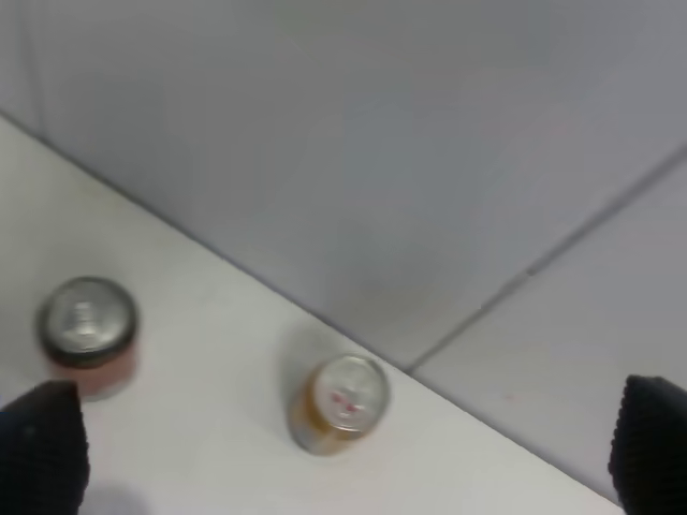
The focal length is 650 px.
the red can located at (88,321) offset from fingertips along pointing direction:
29.5 cm
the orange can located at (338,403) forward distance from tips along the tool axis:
28.7 cm
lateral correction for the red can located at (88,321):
left
